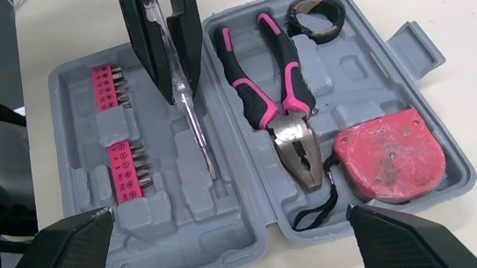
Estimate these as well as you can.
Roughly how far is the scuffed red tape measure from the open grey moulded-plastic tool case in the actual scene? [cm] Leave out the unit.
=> 12.5
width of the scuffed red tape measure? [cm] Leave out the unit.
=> 5.7
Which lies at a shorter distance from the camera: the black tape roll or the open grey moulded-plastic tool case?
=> open grey moulded-plastic tool case
